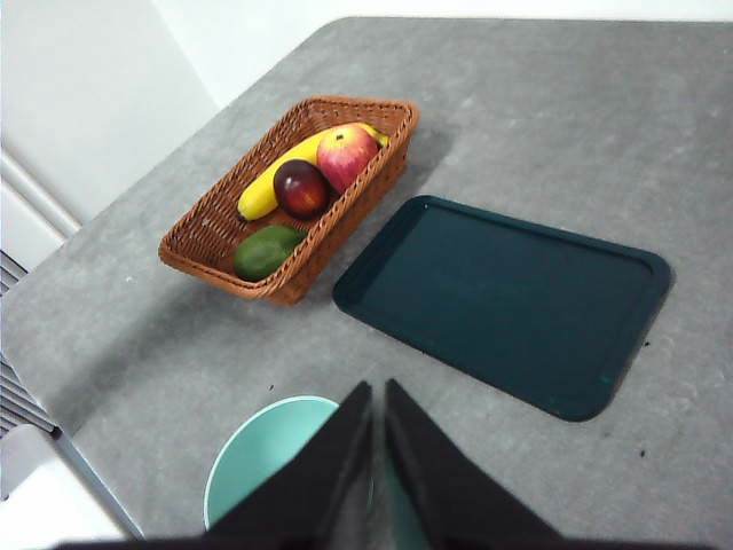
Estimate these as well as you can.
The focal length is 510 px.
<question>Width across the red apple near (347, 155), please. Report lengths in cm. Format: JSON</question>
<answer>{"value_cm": 6.7}</answer>
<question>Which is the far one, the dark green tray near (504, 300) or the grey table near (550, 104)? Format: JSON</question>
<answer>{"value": "grey table"}</answer>
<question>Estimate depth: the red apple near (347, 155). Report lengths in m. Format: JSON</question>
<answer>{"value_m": 0.548}</answer>
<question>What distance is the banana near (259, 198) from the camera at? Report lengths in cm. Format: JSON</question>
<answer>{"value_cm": 58.8}</answer>
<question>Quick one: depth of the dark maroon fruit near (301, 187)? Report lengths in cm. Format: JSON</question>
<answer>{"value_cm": 55.5}</answer>
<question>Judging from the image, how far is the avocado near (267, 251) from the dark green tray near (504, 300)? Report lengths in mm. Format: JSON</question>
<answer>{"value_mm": 230}</answer>
